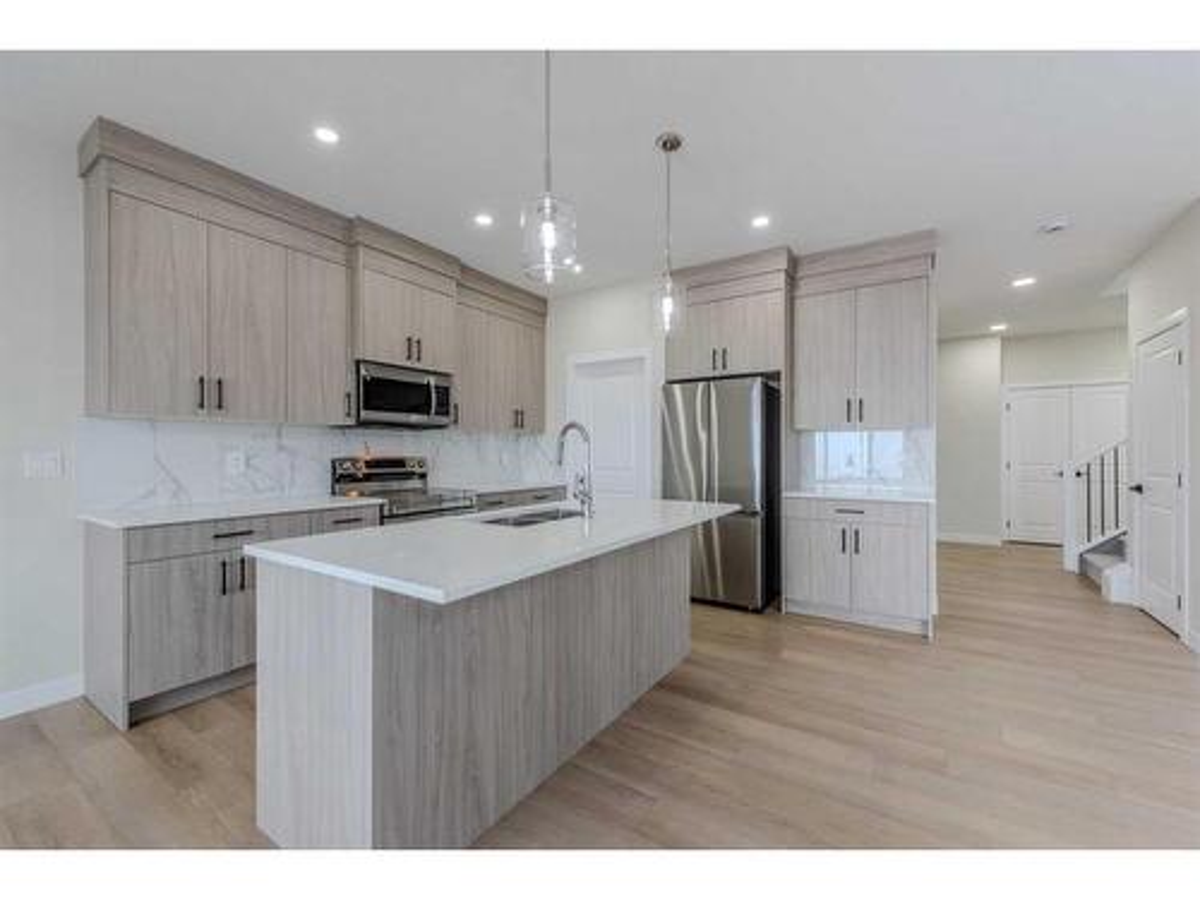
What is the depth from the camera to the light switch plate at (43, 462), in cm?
249.6
